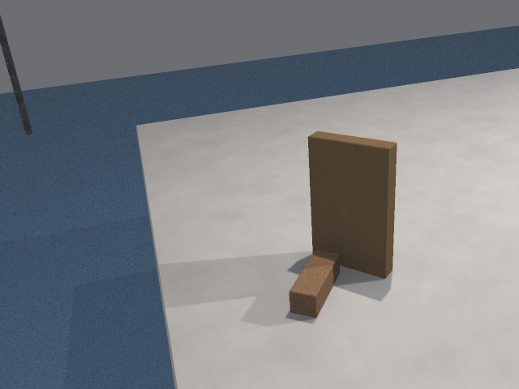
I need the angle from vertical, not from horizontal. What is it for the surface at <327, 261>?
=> 90 degrees.
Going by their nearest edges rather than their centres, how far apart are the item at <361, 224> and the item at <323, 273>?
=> 0.5 in.
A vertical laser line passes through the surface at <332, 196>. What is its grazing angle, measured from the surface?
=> 0 degrees.
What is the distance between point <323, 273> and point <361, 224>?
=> 2.4 in.
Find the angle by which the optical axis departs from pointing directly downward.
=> 65 degrees.
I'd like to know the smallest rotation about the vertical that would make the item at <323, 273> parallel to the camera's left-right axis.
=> 66 degrees.
